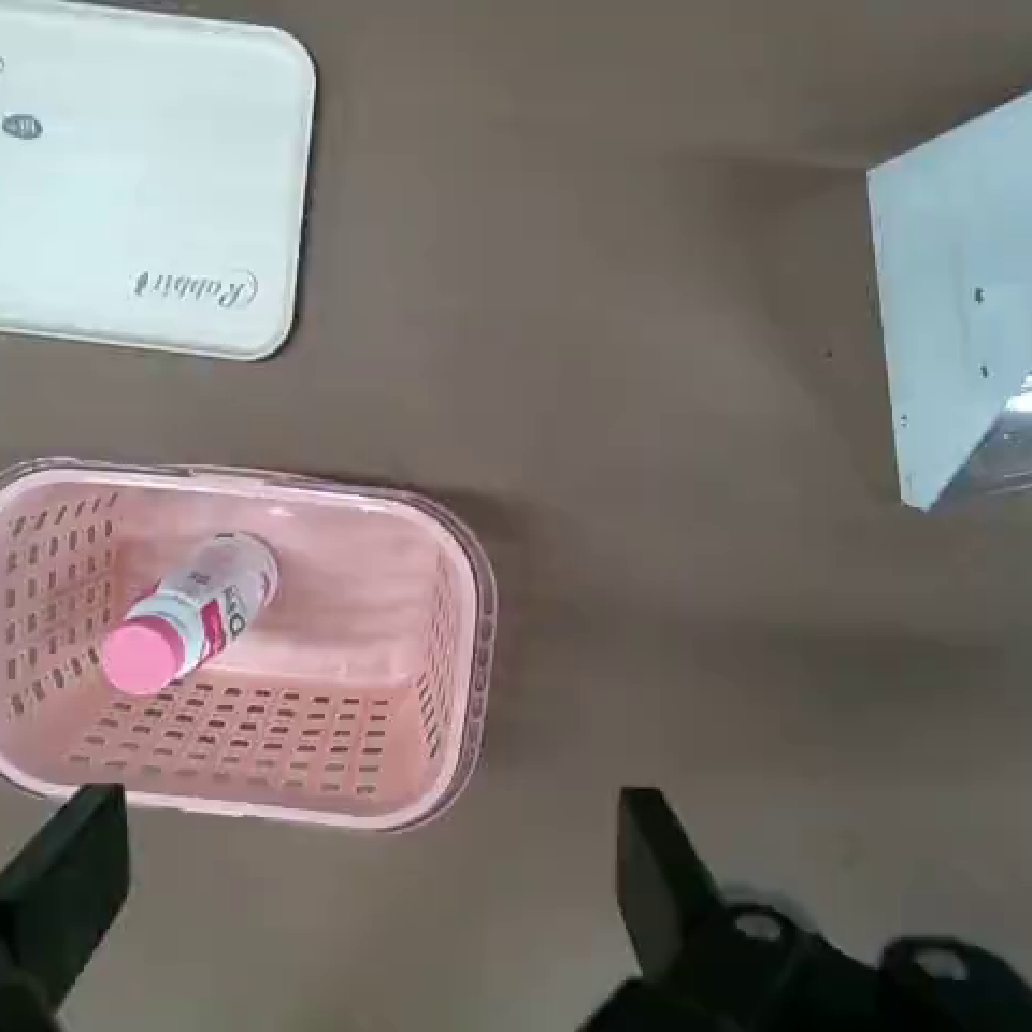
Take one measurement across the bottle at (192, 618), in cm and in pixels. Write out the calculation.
Real size ≈ 5.3 cm
Edges: (159, 581), (221, 650)
Size in the image = √((221 - 159)² + (650 - 581)²) = 93 px
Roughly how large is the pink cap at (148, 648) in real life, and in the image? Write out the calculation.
Real size ≈ 4.2 cm
Edges: (112, 684), (170, 627)
Size in the image = √((170 - 112)² + (684 - 627)²) = 81 px
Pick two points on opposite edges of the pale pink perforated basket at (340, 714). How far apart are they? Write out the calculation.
Real size ≈ 20.1 cm
Edges: (202, 812), (237, 472)
Size in the image = √((237 - 202)² + (812 - 472)²) = 342 px
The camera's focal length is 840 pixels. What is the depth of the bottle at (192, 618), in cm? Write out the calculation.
Distance from the camera = focal length × real size / size in the image = 840 × 5.3 / 93 = 47.9 cm
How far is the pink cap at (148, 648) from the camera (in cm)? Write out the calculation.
Distance from the camera = focal length × real size / size in the image = 840 × 4.2 / 81 = 43.6 cm
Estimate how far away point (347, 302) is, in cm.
59.6
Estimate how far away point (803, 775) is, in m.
0.65
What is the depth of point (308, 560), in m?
0.62
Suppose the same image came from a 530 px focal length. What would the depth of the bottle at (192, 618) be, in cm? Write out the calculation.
Distance from the camera = focal length × real size / size in the image = 530 × 5.3 / 93 = 30.2 cm
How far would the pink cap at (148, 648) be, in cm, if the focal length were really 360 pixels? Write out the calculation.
Distance from the camera = focal length × real size / size in the image = 360 × 4.2 / 81 = 18.7 cm
